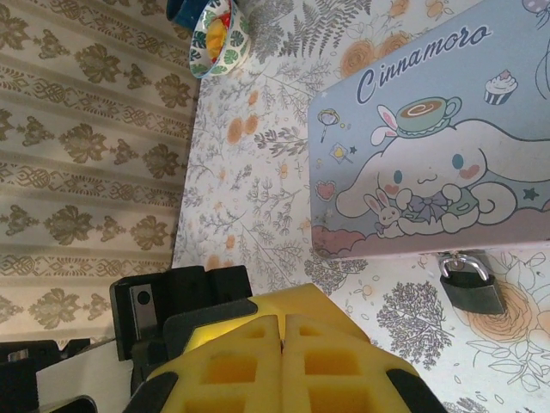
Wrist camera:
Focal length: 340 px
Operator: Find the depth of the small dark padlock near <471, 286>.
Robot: 202 mm.
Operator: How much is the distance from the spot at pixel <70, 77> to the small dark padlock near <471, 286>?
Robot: 634 mm.
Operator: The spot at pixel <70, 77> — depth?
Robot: 550 mm.
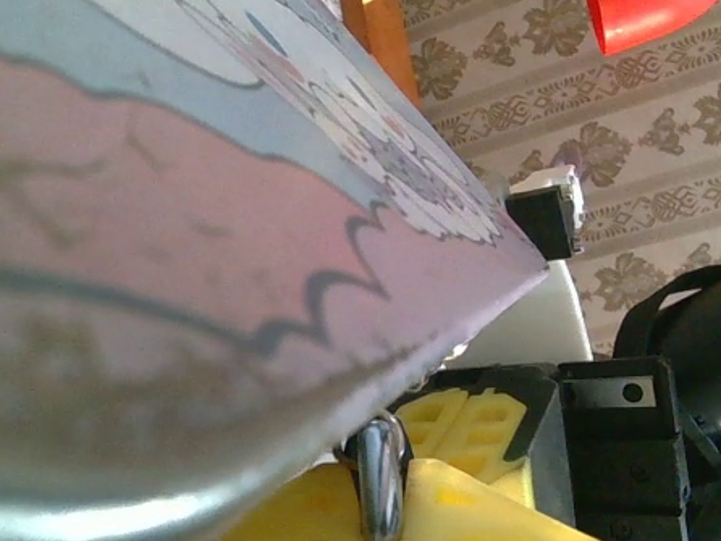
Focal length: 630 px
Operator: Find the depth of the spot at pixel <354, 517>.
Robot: 76 mm.
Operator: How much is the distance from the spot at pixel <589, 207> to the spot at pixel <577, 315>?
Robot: 487 mm.
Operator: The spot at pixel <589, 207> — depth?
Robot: 657 mm.
